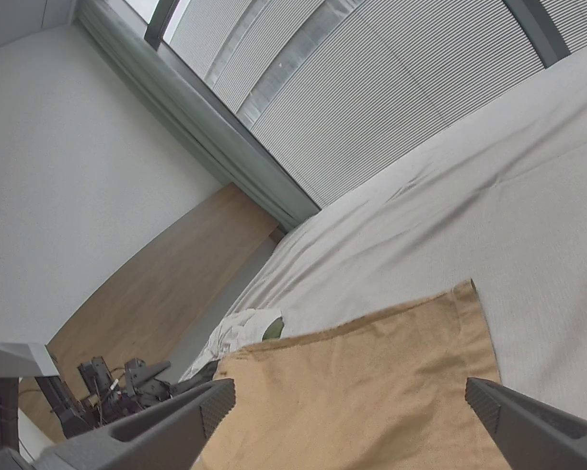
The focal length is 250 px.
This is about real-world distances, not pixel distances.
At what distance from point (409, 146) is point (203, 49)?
128.3cm

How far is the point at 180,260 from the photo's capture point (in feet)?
3.77

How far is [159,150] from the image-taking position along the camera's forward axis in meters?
1.41

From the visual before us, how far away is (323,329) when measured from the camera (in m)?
0.38

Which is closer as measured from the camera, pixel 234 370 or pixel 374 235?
pixel 234 370

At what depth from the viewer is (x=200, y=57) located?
1312 mm

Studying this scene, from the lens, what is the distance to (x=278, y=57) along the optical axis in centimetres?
111.8

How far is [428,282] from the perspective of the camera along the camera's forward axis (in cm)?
26.4

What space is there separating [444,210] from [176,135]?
160.6 cm

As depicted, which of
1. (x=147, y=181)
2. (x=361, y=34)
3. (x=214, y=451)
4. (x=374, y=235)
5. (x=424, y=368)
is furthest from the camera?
(x=147, y=181)

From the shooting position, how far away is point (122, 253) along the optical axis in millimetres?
1059

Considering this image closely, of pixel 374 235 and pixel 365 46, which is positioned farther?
pixel 365 46

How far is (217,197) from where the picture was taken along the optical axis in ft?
4.68

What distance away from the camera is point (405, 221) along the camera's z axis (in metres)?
0.44

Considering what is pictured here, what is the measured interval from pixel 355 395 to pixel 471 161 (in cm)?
47.2

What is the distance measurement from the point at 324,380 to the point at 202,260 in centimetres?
103.8

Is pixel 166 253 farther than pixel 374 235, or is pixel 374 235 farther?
pixel 166 253

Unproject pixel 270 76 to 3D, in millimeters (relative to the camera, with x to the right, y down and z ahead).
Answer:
(-144, -809, 1190)

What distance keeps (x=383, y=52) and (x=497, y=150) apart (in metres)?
0.81

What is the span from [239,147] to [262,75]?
39.7 cm

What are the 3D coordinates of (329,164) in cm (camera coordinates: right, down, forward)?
(18.0, -37.4, 129.1)

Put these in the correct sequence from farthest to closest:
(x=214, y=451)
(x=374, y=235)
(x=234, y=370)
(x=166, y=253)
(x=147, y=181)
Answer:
(x=147, y=181), (x=166, y=253), (x=374, y=235), (x=234, y=370), (x=214, y=451)

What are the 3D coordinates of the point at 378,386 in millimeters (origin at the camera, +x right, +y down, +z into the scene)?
(77, 148, 205)
